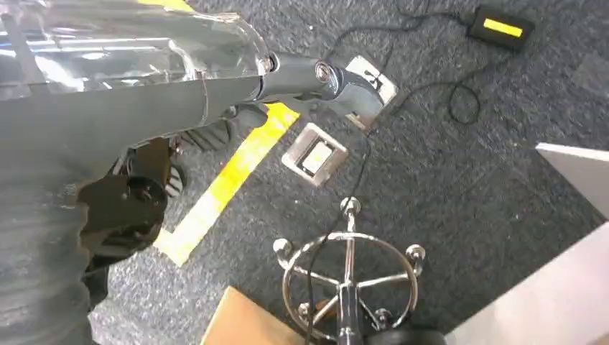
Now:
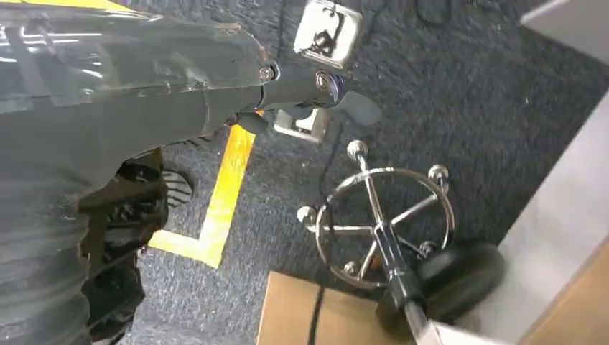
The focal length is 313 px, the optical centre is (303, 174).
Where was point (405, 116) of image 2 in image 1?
[405, 191]
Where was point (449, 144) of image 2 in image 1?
[436, 229]
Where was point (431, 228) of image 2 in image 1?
[392, 299]
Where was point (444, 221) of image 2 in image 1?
[406, 297]
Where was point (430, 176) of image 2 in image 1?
[408, 252]
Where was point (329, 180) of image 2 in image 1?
[314, 223]
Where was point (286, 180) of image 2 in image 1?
[274, 209]
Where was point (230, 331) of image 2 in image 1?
[169, 328]
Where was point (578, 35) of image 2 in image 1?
[580, 180]
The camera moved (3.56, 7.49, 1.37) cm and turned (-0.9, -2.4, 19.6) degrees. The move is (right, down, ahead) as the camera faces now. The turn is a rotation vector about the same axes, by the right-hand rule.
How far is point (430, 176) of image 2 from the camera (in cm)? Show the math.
Match in image 1: (408, 252)
Lens distortion: small
Without the rotation = (408, 252) rotated by (0.9, 2.4, -19.6) degrees = (442, 206)
Parallax in y = 206 - 176 = 30 px
Pixels from centre = 206 - 174 = 32 px
Depth = (focal length × move down - pixels from centre × move ahead) / parallax = (313 × 7.49 - 32 × 1.37) / 30 = (2344.37 - 43.84) / 30 = 2300.53 / 30 = 76.7 cm
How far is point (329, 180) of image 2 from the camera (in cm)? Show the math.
Match in image 1: (314, 223)
Lens distortion: small
Without the rotation = (314, 223) rotated by (0.9, 2.4, -19.6) degrees = (342, 209)
Parallax in y = 209 - 180 = 29 px
Pixels from centre = 209 - 174 = 35 px
Depth = (focal length × move down - pixels from centre × move ahead) / parallax = (313 × 7.49 - 35 × 1.37) / 29 = (2344.37 - 47.95) / 29 = 2296.42 / 29 = 79.2 cm
